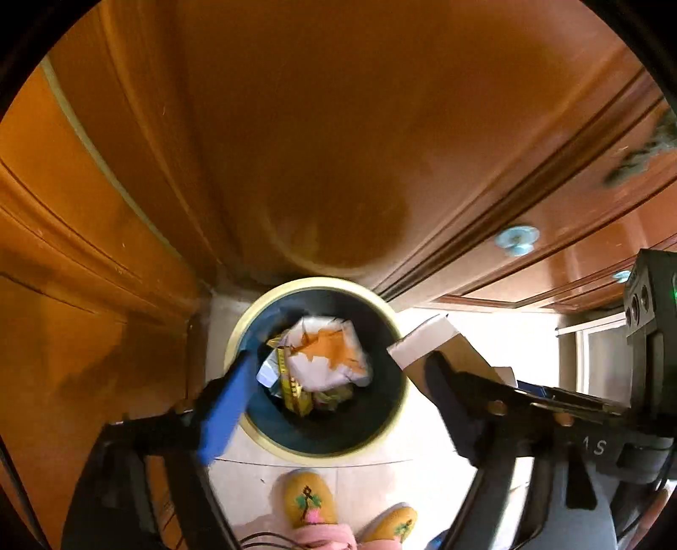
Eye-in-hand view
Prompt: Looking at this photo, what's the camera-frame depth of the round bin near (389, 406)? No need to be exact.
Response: I'd say 31 centimetres.

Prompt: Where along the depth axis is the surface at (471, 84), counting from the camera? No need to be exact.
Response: Maybe 8 centimetres.

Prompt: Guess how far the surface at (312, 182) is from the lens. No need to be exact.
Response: About 18 centimetres from the camera.

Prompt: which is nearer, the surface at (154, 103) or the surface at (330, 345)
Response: Going with the surface at (154, 103).

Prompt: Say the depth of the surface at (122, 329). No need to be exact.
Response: Around 19 centimetres.

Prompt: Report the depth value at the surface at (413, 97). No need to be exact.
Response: 10 centimetres from the camera.

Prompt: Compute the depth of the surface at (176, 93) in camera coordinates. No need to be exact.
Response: The surface at (176, 93) sits about 9 centimetres away.

